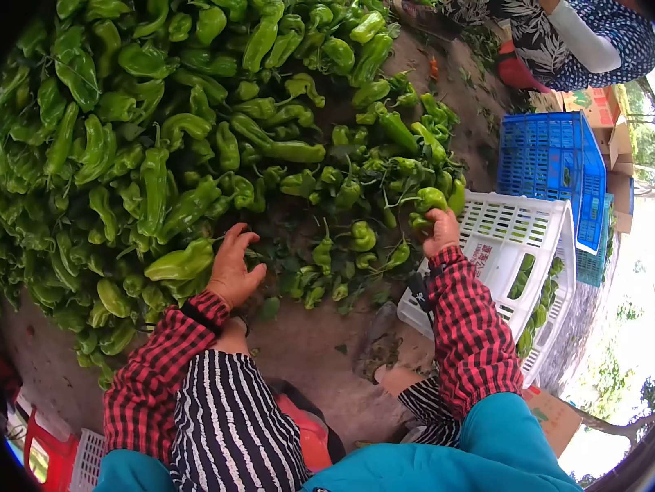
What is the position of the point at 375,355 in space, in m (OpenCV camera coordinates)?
(0.119, 0.274, 0.581)

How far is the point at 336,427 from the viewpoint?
708 millimetres

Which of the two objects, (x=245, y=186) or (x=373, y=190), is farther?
(x=373, y=190)

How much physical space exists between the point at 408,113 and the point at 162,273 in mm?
625

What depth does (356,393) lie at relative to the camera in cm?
68.6

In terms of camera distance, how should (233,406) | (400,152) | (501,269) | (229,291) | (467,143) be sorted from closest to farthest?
(233,406), (229,291), (501,269), (400,152), (467,143)

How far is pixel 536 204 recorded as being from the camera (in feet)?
1.32

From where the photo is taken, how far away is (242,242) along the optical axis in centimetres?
36.5

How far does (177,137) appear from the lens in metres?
0.32

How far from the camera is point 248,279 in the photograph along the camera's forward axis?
1.129 ft

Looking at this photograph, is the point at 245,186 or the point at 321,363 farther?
the point at 321,363

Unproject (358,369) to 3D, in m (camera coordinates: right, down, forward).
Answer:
(0.079, 0.327, 0.605)

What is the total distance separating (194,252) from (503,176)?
88.1 centimetres

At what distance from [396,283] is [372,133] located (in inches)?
14.21

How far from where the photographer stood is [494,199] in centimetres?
51.8

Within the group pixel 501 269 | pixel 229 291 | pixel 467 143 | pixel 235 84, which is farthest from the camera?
pixel 467 143

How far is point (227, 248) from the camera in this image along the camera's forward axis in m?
0.35

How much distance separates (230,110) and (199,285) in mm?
315

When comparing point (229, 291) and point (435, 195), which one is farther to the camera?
point (435, 195)

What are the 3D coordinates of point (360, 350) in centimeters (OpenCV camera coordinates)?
(8.3, 27.1, 60.9)

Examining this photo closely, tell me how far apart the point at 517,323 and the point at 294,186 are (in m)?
0.49

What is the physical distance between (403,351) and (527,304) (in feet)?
1.49

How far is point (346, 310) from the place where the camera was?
587mm
